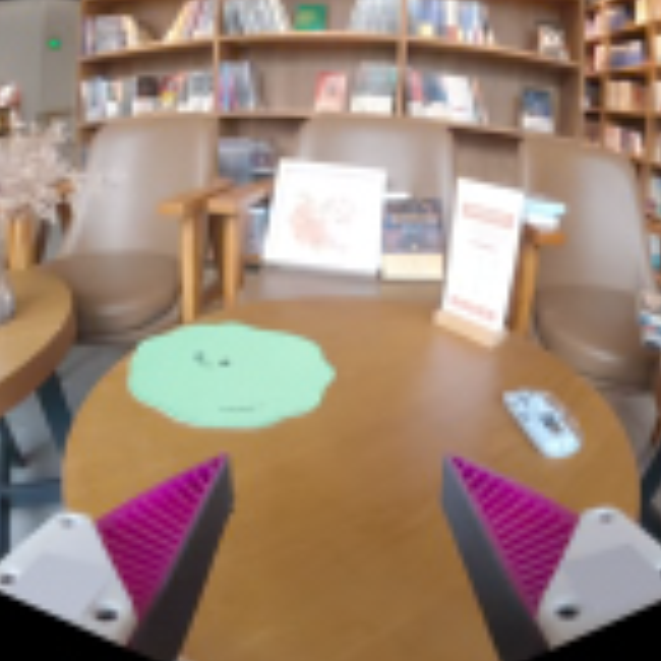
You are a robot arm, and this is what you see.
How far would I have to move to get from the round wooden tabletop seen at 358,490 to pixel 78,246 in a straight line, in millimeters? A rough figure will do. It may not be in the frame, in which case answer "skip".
about 1249 mm
